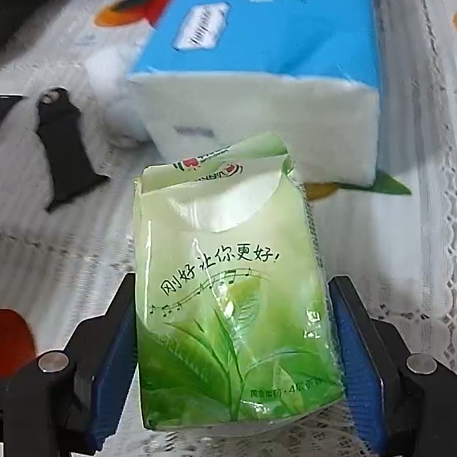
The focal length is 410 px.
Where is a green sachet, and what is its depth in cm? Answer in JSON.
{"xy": [234, 316], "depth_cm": 9.7}
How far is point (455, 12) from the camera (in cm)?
22.4
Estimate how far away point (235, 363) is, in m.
0.092
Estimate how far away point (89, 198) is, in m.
0.174
